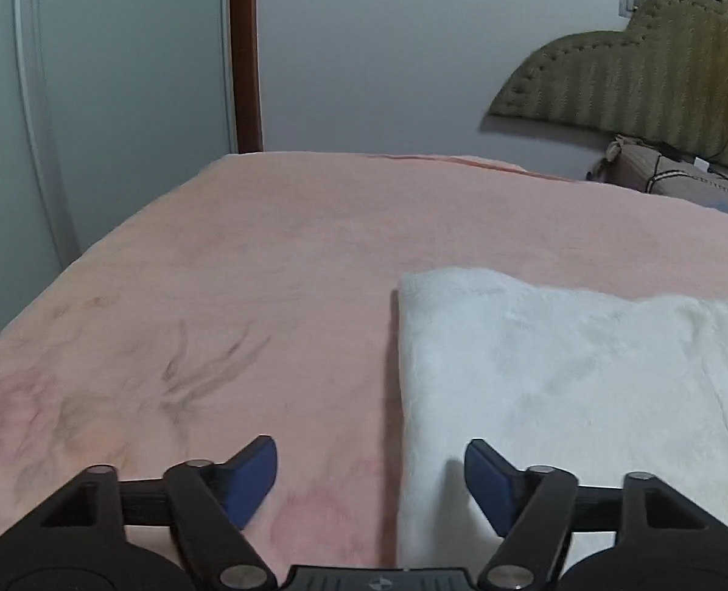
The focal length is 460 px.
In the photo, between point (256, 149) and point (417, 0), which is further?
point (256, 149)

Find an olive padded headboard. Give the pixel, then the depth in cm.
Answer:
(707, 76), 93.0 cm

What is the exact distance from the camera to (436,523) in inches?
5.55

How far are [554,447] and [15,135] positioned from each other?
2.568 feet

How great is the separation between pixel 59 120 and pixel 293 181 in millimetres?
510

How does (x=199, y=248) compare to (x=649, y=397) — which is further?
(x=199, y=248)

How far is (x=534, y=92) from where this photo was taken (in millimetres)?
1133

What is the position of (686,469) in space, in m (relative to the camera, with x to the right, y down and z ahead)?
(0.147, 0.076, 0.158)

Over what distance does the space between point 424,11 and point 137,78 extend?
30.86 inches

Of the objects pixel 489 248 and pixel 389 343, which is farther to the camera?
pixel 489 248

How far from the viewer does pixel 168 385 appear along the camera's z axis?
0.746 feet

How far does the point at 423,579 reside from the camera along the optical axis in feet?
0.187

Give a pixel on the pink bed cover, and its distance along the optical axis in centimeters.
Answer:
(262, 271), 32.7 centimeters

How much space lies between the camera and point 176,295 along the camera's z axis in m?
0.298

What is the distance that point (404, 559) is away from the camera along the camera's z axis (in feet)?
0.438

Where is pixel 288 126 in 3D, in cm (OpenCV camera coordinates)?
(-23.8, -53.7, 136.4)

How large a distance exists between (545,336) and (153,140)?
0.989m

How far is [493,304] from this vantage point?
24.2 centimetres

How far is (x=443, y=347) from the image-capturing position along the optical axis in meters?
0.215
